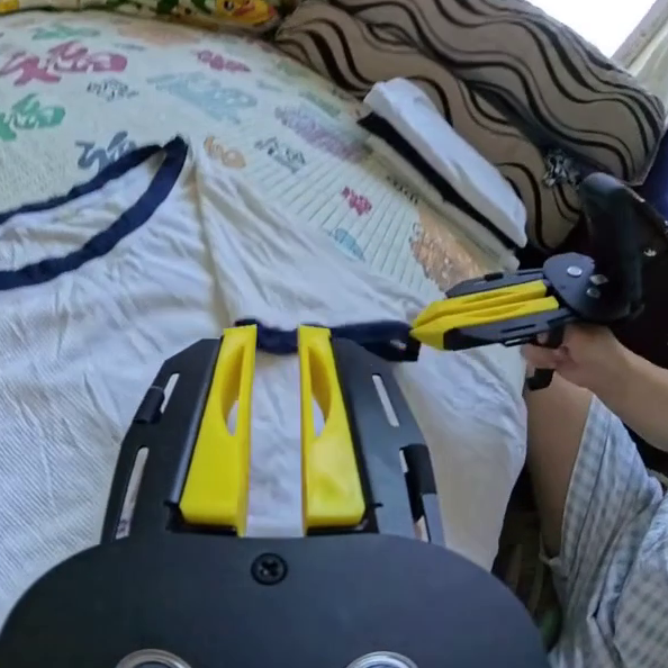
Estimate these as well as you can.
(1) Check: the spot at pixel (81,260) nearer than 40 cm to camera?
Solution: yes
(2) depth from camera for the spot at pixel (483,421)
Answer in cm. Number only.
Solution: 35.2
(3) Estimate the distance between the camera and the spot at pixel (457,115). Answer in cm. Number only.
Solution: 75.7
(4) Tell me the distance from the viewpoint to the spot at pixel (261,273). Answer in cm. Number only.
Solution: 27.6
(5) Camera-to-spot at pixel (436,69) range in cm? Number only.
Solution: 71.2
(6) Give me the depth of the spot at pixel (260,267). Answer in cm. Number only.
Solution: 27.9
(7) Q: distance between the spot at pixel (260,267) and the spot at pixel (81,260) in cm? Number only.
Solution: 15.5
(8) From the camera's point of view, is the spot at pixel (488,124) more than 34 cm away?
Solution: yes
